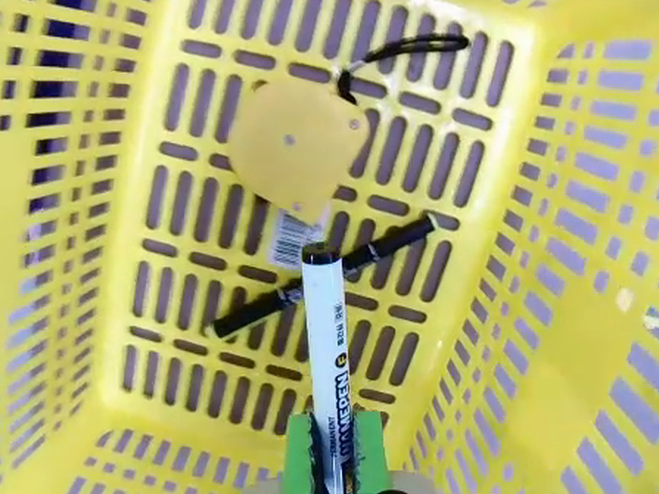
[INFO] camera-to-tape measure seen at column 288, row 148 distance: 240 millimetres.
[INFO] camera-to-spot at pixel column 215, row 183 distance: 268 millimetres.
[INFO] camera-to-marker seen at column 329, row 370 distance: 130 millimetres.
[INFO] camera-to-spot at pixel column 583, row 401 distance: 160 millimetres.
[INFO] camera-to-spot at pixel column 611, row 174 distance: 176 millimetres.
